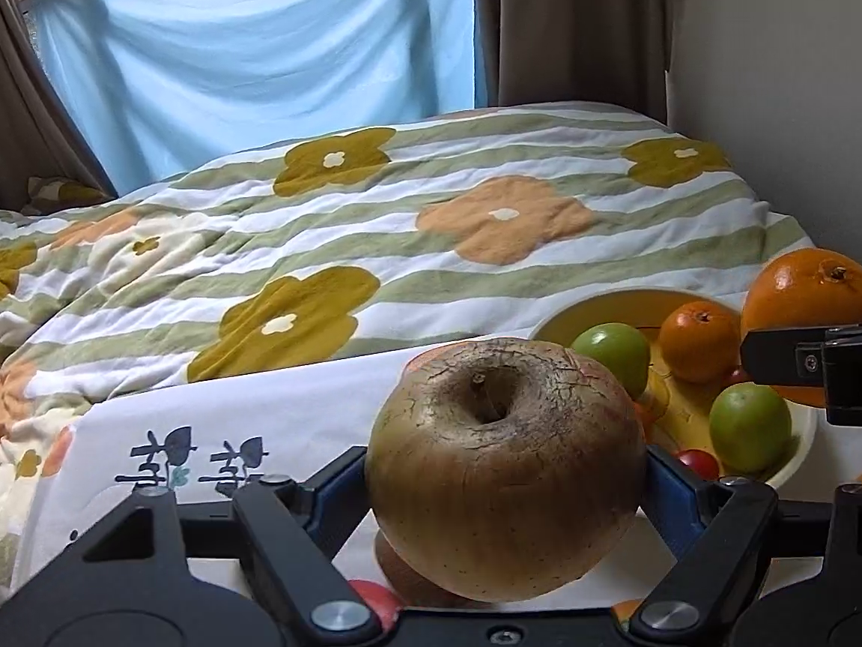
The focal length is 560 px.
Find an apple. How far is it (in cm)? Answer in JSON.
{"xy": [505, 468], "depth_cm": 11.1}
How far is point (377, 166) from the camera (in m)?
1.122
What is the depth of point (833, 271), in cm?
17.0
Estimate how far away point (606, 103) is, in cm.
151.7
